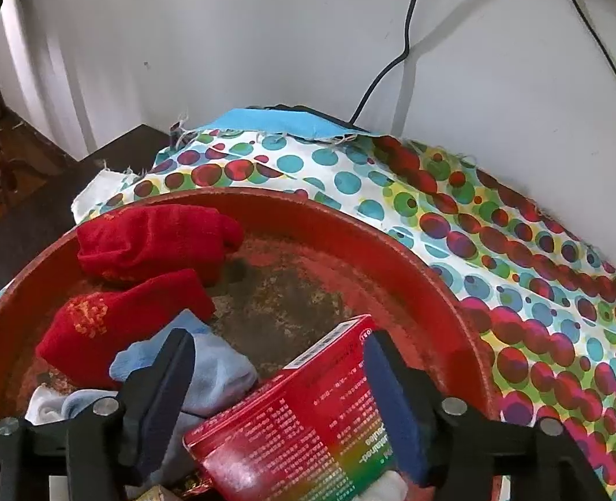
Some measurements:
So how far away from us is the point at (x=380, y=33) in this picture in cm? It's about 31.9 cm away.
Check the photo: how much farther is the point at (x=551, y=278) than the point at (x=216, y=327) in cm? 5.3 cm.
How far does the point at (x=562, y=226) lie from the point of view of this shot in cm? 31.7 cm from the camera.
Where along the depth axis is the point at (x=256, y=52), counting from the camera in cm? About 42.2 cm from the camera.
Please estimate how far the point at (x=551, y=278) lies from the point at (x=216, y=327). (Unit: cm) Somewhere around 29.9 cm.
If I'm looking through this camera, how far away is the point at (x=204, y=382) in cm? Depth: 15.2 cm.
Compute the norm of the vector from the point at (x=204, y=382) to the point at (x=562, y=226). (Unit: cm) They're about 37.7 cm apart.
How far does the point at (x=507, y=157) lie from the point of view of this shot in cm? It's 32.0 cm away.
